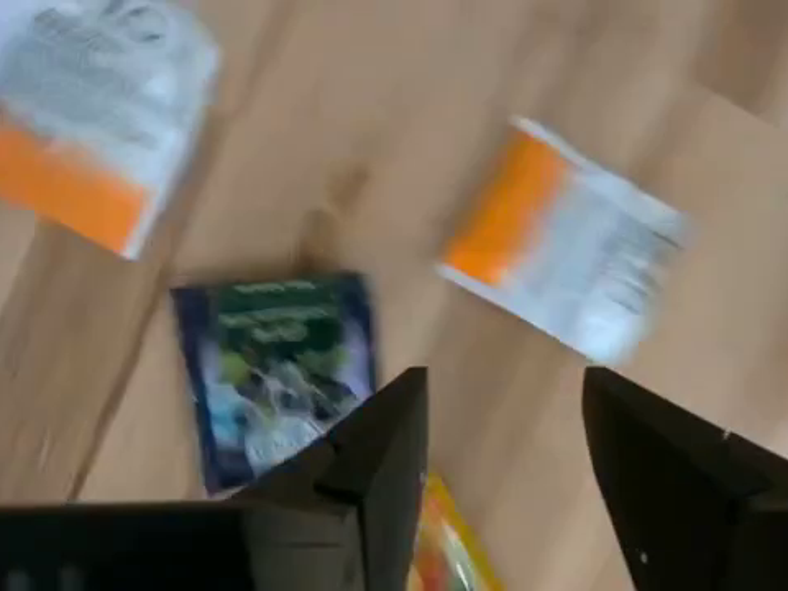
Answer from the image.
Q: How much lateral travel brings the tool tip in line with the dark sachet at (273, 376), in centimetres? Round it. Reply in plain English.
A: To line the gripper up with the dark sachet at (273, 376), it needs to move 8 centimetres to the left.
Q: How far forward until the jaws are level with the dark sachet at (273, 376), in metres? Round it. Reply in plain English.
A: The forward offset of the dark sachet at (273, 376) from the gripper's fingertips along the approach axis is 0.07 metres.
